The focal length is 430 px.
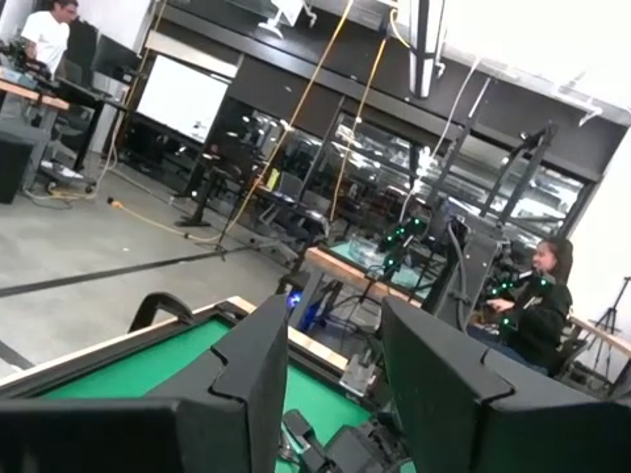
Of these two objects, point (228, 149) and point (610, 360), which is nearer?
point (228, 149)

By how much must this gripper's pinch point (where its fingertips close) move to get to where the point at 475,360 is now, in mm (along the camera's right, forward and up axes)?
(21, -38, 0)

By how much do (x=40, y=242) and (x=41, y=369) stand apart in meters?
2.57

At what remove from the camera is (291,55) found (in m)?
4.97

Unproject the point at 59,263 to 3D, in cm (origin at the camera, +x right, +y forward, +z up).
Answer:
(-154.5, 248.6, -16.3)

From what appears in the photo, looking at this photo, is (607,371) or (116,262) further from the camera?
(607,371)

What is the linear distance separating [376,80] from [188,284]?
321.4cm

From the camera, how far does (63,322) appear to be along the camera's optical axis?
196.7cm

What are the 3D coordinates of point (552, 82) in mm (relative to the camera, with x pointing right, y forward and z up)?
(2445, 4498, 1595)

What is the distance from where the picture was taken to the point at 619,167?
4493 millimetres

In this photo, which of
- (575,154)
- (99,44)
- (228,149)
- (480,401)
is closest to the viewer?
(480,401)

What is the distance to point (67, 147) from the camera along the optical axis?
151.23 inches

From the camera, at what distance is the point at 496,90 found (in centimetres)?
472.0

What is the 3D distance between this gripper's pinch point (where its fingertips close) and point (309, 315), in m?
2.62

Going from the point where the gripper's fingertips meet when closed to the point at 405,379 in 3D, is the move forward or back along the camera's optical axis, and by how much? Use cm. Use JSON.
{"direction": "back", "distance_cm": 2.1}

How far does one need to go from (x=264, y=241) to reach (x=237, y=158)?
1.32 m

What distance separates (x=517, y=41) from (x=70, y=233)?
14.025 feet

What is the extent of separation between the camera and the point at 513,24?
3.90 metres

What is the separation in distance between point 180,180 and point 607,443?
540.4cm

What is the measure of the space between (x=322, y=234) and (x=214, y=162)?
1179 mm

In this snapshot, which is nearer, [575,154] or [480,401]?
[480,401]

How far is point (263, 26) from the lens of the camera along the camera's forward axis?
4983 millimetres

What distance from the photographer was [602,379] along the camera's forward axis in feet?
14.12

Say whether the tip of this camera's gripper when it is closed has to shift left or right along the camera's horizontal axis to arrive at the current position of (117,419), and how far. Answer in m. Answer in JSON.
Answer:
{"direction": "left", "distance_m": 0.021}

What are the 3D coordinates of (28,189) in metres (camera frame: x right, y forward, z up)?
(-2.225, 3.175, 0.361)

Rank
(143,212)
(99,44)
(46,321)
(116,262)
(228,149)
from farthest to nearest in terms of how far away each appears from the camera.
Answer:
(143,212), (228,149), (99,44), (116,262), (46,321)

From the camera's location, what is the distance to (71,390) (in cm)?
48.4
